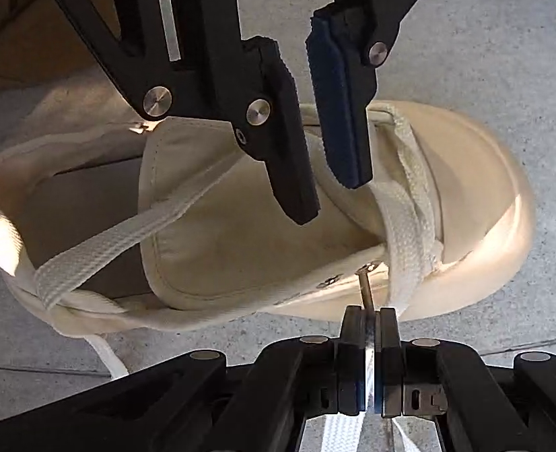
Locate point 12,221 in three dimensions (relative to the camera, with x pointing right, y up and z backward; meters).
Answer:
(-0.102, 0.000, -0.173)

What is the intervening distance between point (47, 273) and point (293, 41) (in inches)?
8.02

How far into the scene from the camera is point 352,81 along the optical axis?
138mm

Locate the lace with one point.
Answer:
(403, 230)

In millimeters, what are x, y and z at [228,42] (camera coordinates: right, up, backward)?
(-12, 40, -108)

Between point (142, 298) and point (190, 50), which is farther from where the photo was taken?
point (142, 298)

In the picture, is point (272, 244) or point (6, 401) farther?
point (6, 401)

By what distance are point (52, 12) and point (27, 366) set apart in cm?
19.2

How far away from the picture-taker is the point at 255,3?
302 millimetres

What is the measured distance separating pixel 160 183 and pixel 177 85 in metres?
0.08

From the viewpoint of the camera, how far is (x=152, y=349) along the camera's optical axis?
0.792ft

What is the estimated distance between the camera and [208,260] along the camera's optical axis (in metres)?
0.18

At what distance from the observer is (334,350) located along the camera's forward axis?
0.367ft

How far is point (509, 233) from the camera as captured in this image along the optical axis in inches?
7.53

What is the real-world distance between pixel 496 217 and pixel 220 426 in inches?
6.26

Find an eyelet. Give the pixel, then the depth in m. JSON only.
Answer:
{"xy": [369, 267], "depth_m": 0.173}

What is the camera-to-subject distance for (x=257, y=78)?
11.8 cm

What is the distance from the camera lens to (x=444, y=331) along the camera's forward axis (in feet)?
0.79

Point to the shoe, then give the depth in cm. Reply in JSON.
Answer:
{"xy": [477, 176], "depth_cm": 19.6}

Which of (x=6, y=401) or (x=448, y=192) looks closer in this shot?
(x=448, y=192)
